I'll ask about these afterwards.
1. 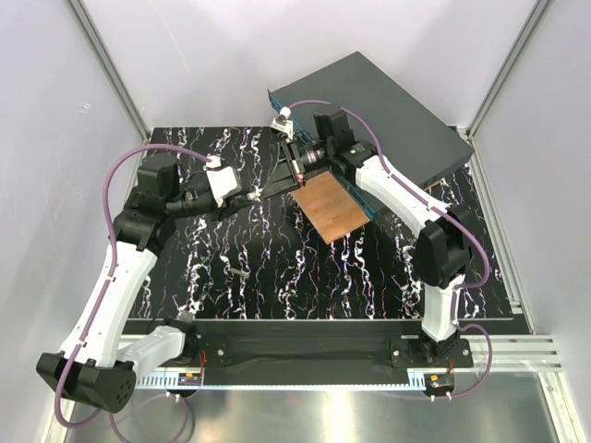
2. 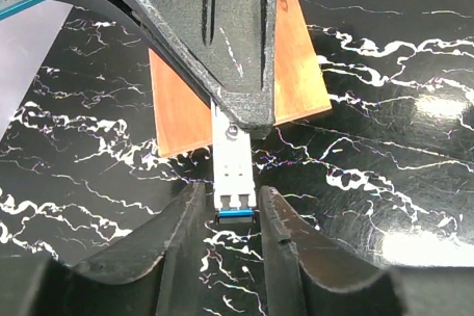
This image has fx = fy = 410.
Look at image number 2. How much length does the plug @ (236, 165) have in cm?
Approximately 3.2 centimetres.

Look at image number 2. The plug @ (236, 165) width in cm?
1.4 centimetres or so.

